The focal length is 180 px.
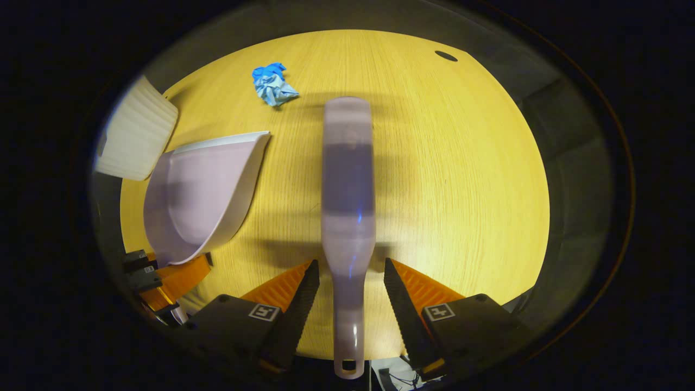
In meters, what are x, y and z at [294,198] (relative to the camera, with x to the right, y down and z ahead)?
(-0.054, -0.001, 0.165)

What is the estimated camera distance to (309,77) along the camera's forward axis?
18.9 cm

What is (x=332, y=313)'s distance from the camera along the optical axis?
144 mm

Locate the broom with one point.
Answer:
(347, 179)

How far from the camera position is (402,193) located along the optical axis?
15.9 cm

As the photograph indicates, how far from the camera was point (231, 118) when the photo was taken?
0.183 meters

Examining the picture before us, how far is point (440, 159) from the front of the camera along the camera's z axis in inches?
6.45

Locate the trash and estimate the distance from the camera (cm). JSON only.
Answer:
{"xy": [274, 84], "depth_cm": 15.8}

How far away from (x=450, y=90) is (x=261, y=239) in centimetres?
34.6

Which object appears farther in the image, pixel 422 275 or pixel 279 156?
pixel 279 156

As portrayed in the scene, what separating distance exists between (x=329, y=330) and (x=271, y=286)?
11.5 cm

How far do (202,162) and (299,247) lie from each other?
0.193m

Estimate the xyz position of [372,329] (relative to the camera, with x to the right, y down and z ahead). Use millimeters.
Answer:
(26, 162, 139)

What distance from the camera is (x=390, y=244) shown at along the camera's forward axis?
0.153 metres

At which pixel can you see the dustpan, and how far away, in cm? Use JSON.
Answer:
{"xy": [201, 195], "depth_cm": 16.7}

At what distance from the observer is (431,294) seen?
83 millimetres

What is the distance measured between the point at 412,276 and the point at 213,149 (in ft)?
0.920

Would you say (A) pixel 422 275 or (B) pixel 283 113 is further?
(B) pixel 283 113

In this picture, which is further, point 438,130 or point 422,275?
point 438,130

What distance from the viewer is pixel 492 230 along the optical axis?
0.149 meters
